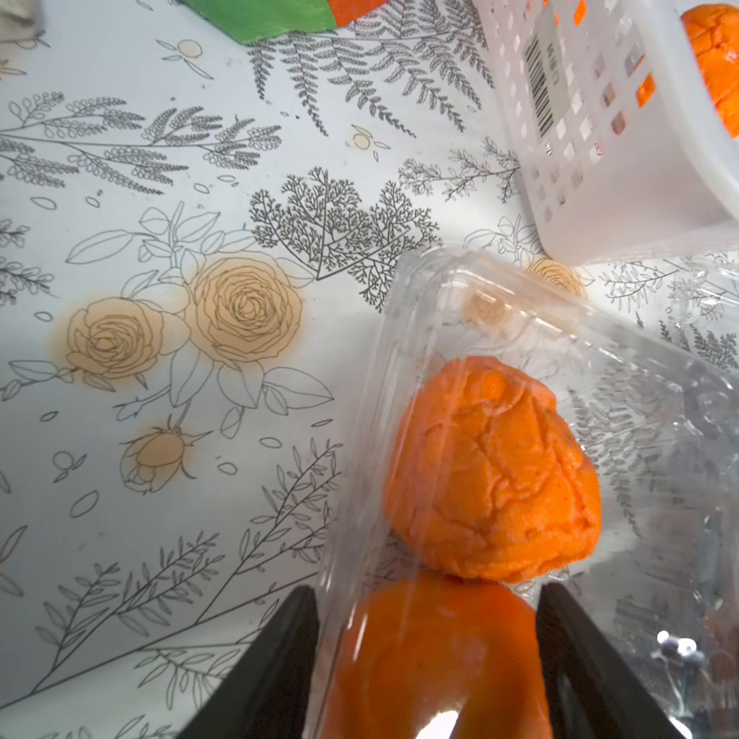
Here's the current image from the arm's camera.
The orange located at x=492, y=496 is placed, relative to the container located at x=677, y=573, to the left in this shot.
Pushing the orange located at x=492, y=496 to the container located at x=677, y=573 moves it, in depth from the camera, farther
